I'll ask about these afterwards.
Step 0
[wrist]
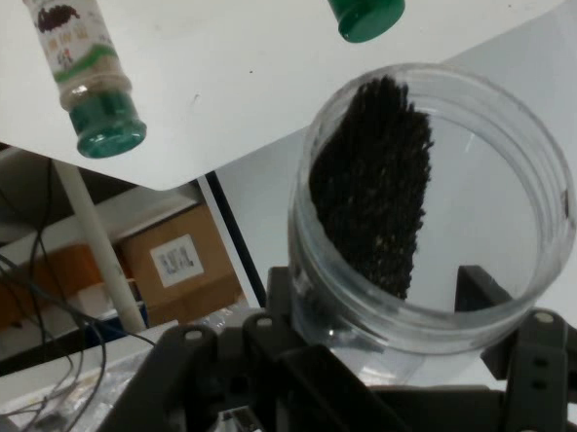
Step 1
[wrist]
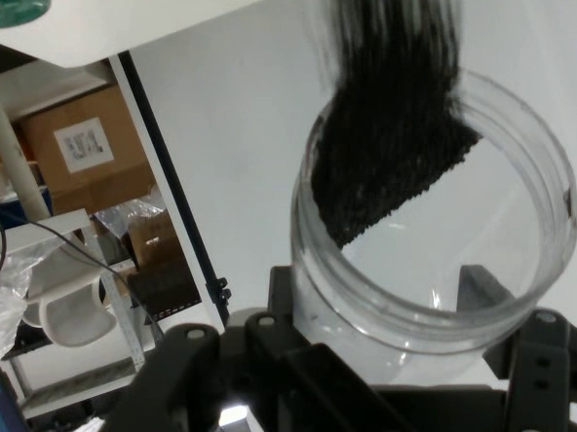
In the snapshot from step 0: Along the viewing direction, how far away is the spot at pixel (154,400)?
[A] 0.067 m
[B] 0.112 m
[B] 0.112 m
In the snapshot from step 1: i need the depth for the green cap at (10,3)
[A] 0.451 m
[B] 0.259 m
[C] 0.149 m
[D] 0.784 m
[B] 0.259 m
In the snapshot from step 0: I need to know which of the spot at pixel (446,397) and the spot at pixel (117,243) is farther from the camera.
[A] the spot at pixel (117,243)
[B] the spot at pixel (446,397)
[A] the spot at pixel (117,243)
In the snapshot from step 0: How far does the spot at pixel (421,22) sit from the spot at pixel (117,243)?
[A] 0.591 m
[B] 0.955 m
[B] 0.955 m
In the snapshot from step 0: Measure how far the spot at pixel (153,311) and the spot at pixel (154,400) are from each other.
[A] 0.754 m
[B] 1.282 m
[B] 1.282 m
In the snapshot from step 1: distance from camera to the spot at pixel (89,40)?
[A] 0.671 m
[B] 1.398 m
[A] 0.671 m
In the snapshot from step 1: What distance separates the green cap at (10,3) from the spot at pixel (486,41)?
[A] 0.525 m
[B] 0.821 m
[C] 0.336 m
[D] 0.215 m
[B] 0.821 m
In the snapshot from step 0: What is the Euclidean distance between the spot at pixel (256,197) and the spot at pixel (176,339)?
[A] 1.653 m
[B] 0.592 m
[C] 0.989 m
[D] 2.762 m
[C] 0.989 m
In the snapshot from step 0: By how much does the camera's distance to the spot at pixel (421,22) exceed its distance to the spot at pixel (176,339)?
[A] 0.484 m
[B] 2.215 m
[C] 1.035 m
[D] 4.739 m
[A] 0.484 m
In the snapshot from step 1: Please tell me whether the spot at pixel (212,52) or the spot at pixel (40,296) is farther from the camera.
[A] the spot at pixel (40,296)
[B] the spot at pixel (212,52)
[A] the spot at pixel (40,296)
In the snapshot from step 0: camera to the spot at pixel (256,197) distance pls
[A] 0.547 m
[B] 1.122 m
[B] 1.122 m
